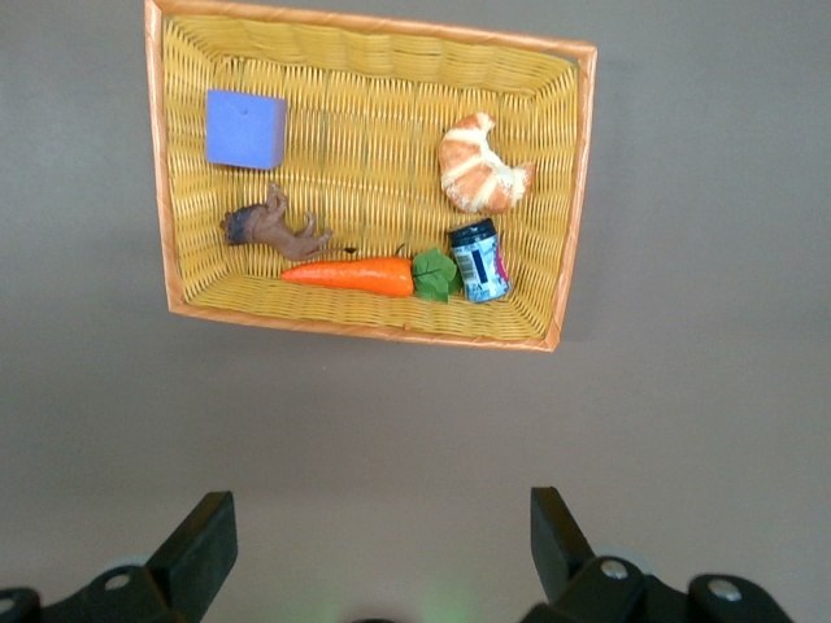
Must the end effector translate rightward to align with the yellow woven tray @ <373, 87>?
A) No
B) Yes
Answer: A
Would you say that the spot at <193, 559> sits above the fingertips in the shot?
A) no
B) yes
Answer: A
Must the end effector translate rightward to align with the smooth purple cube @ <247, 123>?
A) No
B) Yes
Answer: A
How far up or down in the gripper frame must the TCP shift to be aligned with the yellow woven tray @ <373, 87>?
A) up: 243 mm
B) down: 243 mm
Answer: A
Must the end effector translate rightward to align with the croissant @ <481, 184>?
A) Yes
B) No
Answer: A
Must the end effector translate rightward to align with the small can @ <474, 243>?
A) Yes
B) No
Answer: A
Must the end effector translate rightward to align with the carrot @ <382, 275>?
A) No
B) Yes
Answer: A
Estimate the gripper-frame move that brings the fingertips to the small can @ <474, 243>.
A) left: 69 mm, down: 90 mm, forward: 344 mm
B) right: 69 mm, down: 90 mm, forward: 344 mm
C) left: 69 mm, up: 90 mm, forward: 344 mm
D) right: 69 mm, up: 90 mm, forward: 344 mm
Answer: D
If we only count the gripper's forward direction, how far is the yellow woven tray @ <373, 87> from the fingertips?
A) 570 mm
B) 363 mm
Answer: B
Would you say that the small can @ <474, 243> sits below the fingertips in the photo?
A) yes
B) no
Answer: B
